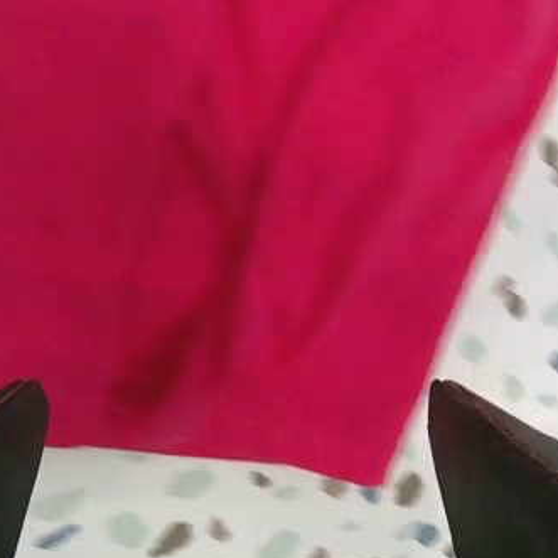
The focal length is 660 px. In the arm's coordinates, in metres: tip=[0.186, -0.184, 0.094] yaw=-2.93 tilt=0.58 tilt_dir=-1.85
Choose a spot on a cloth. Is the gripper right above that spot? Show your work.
Cloth: at (194, 128)
Spot straight below the gripper: (166, 275)
Offset right in the picture: about 0.011 m
Offset up in the picture: about 0.050 m
Picture right, in the arm's axes = (cos(yaw), sin(yaw)) = (cos(-2.93), sin(-2.93)) = (-0.978, -0.210)
Picture up, in the arm's axes = (-sin(yaw), cos(yaw)) = (0.210, -0.978)
Move = offset right * picture right + offset up * picture up = 0.011 * (-0.978, -0.210) + 0.050 * (0.210, -0.978) = (0.000, -0.051) m
Target = tip + move = (0.186, -0.184) + (0.000, -0.051) = (0.186, -0.235) m
Distance to move = sqrt(0.000^2 + (-0.051)^2) = 0.051 m
Lined up (within 0.02 m)? 0.051 >= 0.02, so no
